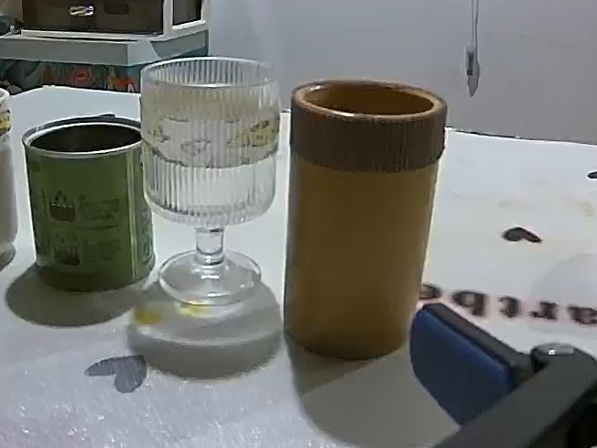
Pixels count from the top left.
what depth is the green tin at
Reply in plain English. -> That's 36.3 cm.
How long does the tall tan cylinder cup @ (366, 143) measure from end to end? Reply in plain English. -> That's around 13.4 cm.
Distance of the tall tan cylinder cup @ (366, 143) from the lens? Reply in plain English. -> Maybe 28.0 cm.
